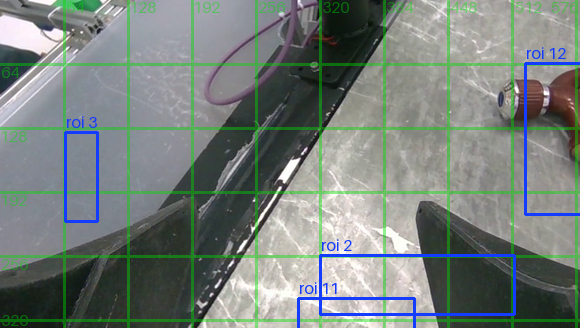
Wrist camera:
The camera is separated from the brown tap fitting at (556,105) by 32.0cm.
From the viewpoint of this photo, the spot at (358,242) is 33.3cm away.
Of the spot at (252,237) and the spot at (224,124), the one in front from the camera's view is the spot at (252,237).
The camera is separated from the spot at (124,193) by 45.2cm.
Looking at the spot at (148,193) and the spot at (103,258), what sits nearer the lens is the spot at (103,258).
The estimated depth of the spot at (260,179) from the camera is 40.4cm.
